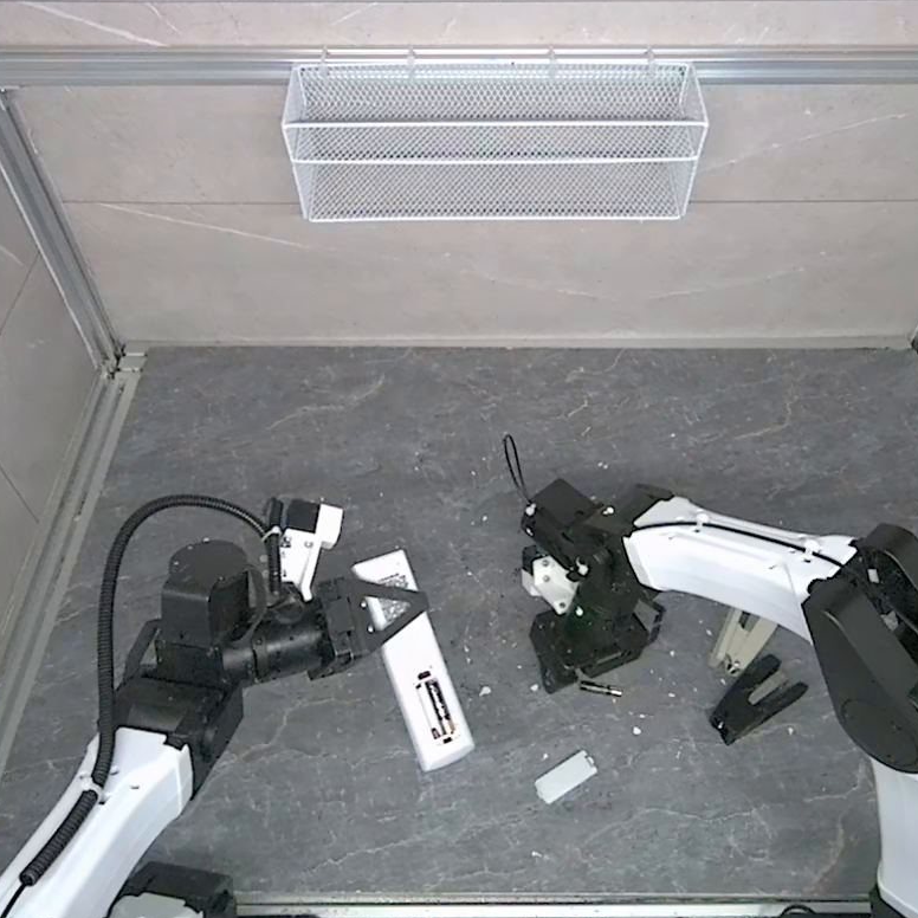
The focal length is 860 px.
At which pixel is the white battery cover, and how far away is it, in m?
(561, 778), 0.849 m
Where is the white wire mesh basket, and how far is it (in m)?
(349, 156), 0.952 m
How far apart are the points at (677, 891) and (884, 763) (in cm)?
33.5
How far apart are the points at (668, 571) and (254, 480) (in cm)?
60.5
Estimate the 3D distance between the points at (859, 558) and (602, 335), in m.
0.732
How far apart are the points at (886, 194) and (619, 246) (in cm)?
33.5
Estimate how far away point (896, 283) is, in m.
1.188
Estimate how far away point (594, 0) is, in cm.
89.4
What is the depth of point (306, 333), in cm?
125.3
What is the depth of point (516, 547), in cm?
102.2
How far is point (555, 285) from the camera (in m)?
1.188
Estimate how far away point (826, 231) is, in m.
1.122
